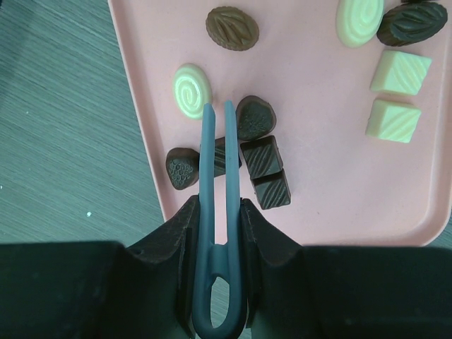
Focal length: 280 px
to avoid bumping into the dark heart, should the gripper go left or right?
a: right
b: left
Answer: b: left
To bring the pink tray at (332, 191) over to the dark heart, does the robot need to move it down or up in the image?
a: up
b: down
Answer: a: up
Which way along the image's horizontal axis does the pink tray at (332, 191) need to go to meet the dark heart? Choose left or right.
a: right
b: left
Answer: b: left
